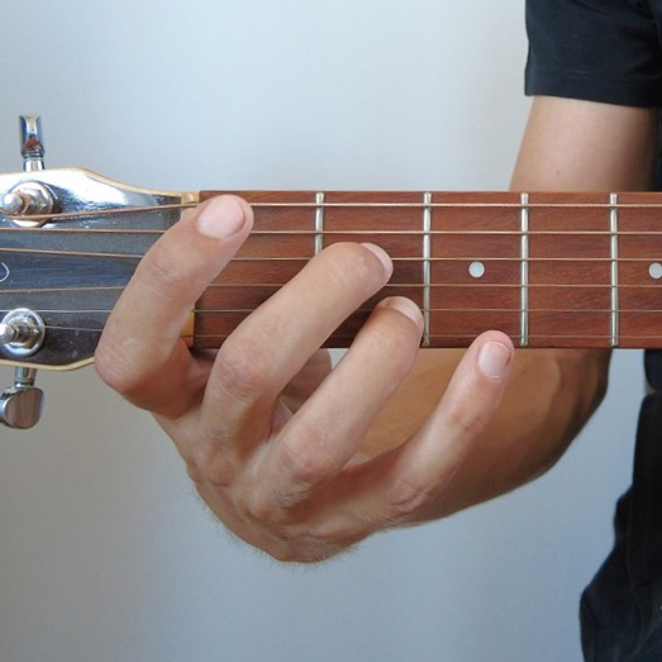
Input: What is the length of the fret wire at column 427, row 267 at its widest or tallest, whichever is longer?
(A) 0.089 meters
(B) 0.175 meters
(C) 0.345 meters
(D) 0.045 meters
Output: (D)
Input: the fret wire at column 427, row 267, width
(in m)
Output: 0.002 meters
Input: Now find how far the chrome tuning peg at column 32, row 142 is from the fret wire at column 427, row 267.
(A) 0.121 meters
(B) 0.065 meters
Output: (A)
